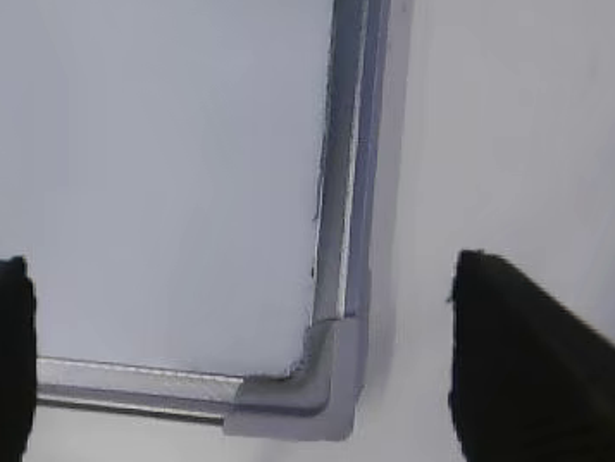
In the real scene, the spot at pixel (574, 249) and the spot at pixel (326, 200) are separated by 9.5 cm, point to point.
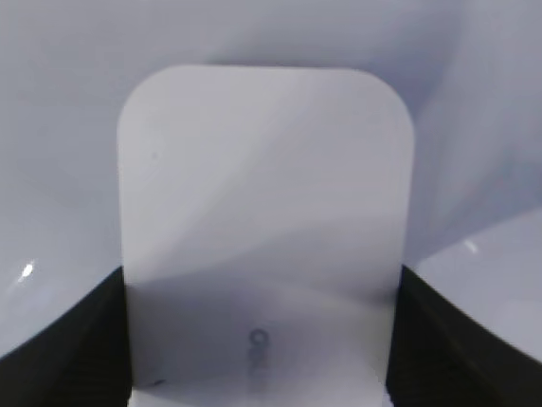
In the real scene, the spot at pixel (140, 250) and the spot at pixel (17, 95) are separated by 6.2 cm, point to point.
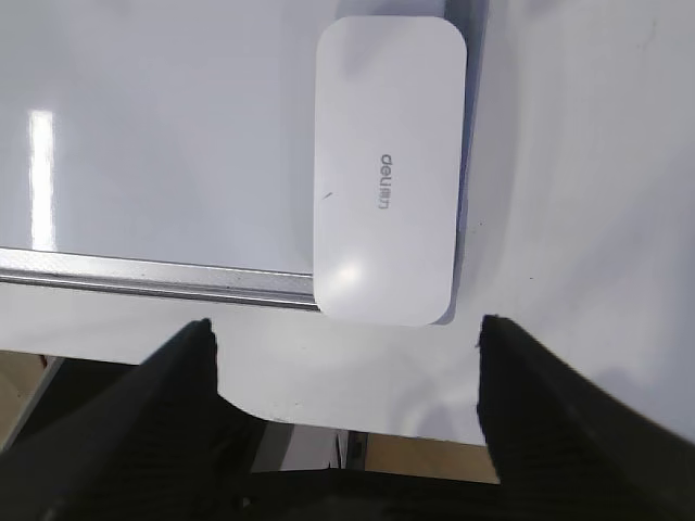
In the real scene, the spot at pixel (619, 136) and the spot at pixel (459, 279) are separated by 10.2 cm, point to point.
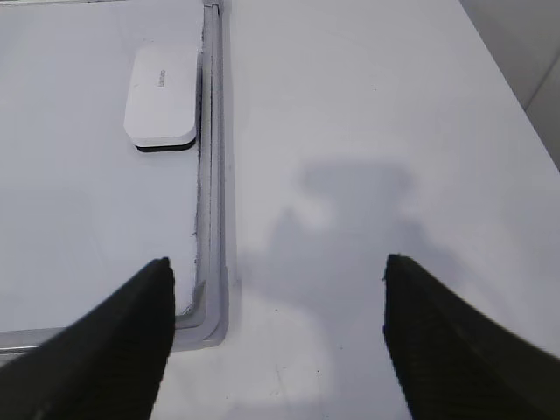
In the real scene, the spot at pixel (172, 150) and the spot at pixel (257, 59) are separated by 16.3 cm, point to point.
